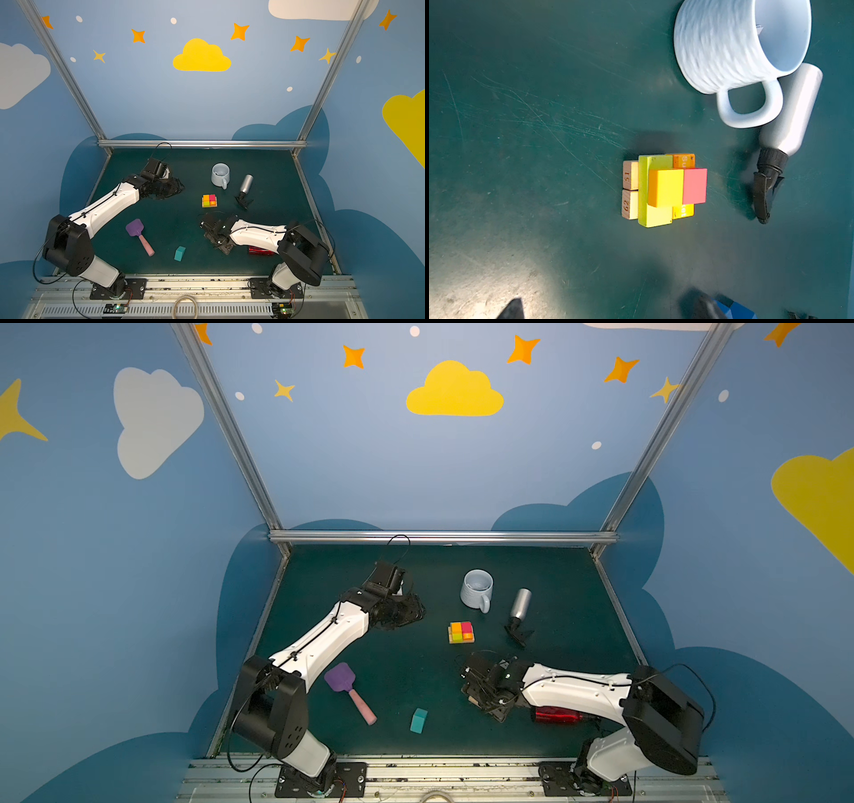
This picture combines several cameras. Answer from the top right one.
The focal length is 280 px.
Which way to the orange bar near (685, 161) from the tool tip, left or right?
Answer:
right
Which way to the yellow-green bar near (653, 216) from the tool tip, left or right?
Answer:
right
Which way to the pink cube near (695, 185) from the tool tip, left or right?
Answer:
right
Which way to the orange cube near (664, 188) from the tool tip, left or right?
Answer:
right
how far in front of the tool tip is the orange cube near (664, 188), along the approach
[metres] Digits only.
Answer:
0.138
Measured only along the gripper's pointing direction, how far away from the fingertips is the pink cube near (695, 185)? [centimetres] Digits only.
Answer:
15.2
